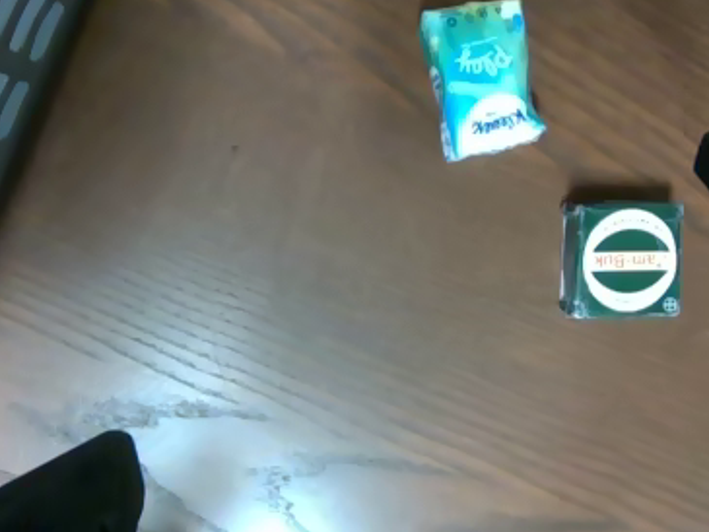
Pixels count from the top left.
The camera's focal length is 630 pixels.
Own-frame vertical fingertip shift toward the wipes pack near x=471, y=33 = up
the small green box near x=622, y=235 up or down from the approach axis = down
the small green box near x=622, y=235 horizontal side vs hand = right
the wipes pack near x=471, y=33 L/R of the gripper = right
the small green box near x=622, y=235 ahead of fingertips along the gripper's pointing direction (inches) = 9
